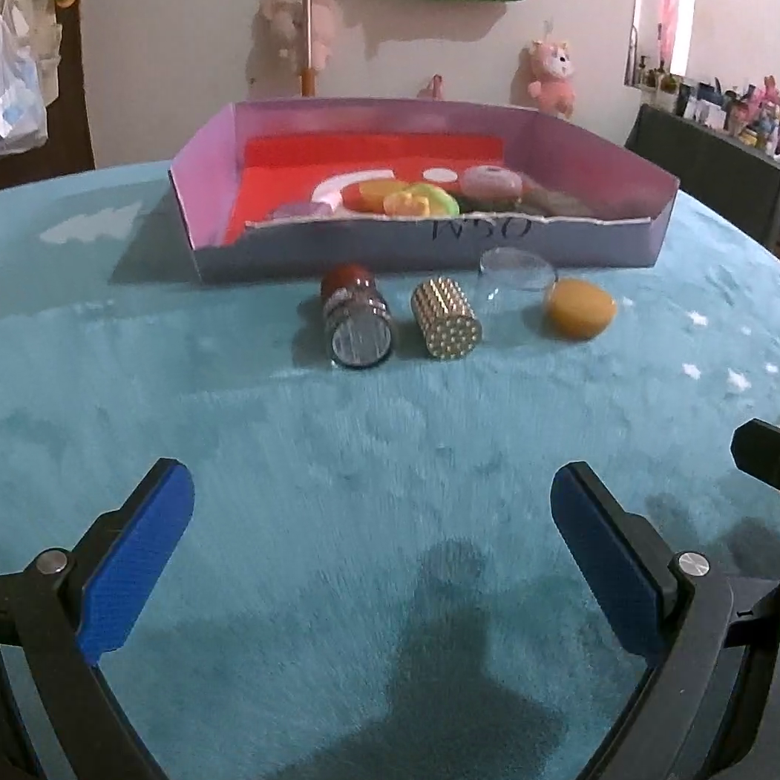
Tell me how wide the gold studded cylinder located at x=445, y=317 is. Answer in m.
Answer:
0.023 m
